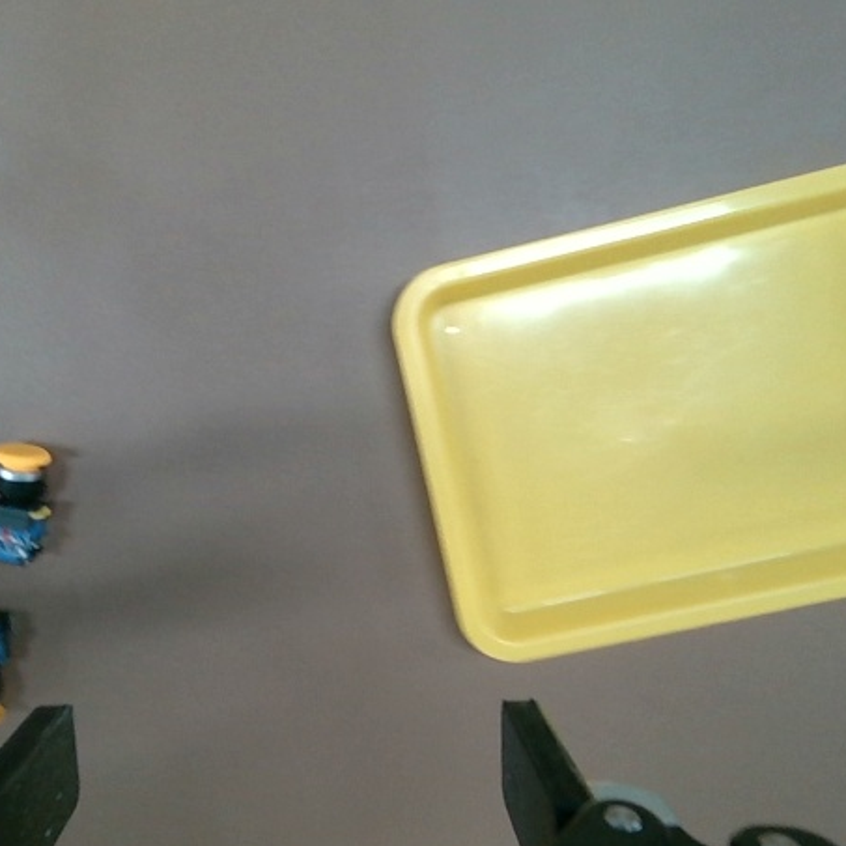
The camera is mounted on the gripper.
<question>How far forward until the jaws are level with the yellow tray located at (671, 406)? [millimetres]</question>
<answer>Approximately 318 millimetres.</answer>
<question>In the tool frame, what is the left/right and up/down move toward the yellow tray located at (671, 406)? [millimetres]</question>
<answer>Move the gripper 235 millimetres to the right and 53 millimetres up.</answer>
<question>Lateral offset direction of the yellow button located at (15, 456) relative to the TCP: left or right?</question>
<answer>The answer is left.</answer>
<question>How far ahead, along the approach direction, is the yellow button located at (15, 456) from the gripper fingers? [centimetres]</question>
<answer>Around 32.2 centimetres to go.</answer>
